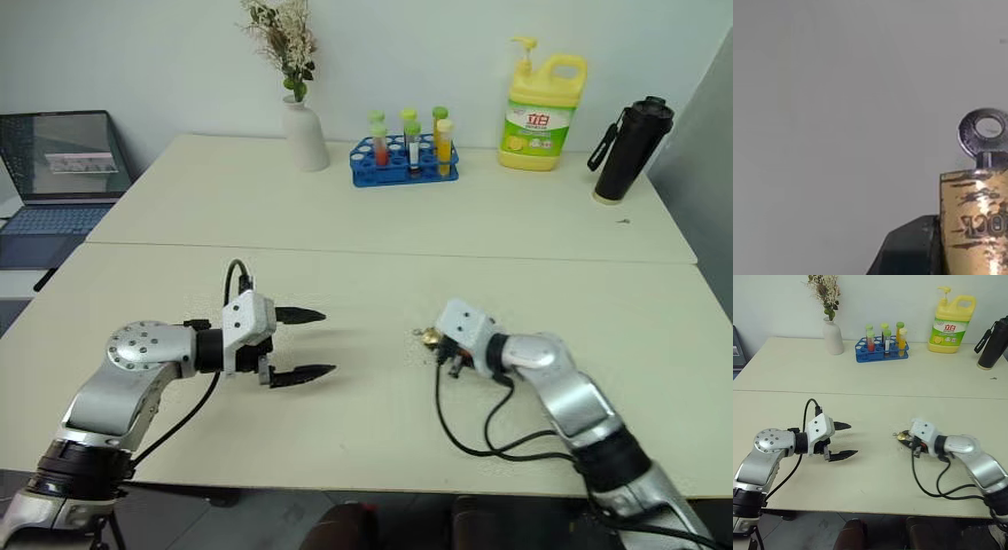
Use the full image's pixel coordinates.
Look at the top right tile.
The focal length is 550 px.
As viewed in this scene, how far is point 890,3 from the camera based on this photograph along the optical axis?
168 millimetres

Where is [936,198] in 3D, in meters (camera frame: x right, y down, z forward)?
(0.016, 0.014, 0.130)

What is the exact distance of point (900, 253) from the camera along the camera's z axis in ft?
0.258

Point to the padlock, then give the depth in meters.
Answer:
[1005, 234], 0.088 meters

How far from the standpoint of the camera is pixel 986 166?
0.101m

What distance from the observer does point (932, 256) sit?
3.14 inches

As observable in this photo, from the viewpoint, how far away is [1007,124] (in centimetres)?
10.5

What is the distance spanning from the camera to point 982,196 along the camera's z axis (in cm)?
9.2

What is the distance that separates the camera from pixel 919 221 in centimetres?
9.4

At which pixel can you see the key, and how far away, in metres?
[989, 138], 0.104 metres

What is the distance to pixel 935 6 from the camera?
0.553ft
